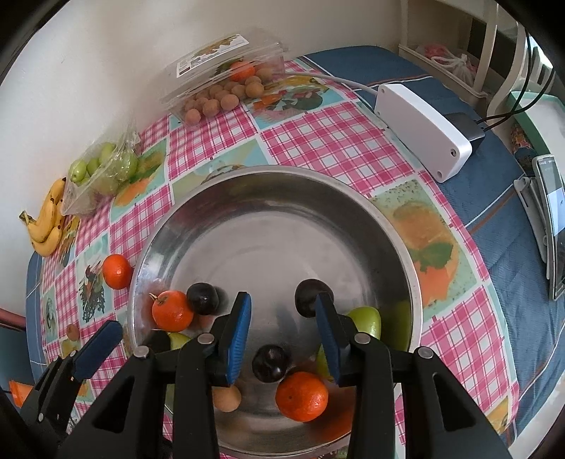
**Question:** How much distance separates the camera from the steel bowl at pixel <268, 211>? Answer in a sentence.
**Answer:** Seen from the camera, the steel bowl at pixel <268, 211> lies at a depth of 7 in.

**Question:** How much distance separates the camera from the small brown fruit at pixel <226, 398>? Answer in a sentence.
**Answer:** Seen from the camera, the small brown fruit at pixel <226, 398> lies at a depth of 5 in.

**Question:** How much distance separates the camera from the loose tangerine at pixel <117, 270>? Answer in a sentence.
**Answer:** Seen from the camera, the loose tangerine at pixel <117, 270> lies at a depth of 7 in.

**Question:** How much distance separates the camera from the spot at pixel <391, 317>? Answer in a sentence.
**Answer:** Seen from the camera, the spot at pixel <391, 317> lies at a depth of 5 in.

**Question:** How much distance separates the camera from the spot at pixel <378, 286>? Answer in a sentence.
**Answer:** Seen from the camera, the spot at pixel <378, 286> lies at a depth of 6 in.

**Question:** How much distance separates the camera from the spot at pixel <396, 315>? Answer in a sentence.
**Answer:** Seen from the camera, the spot at pixel <396, 315> lies at a depth of 5 in.

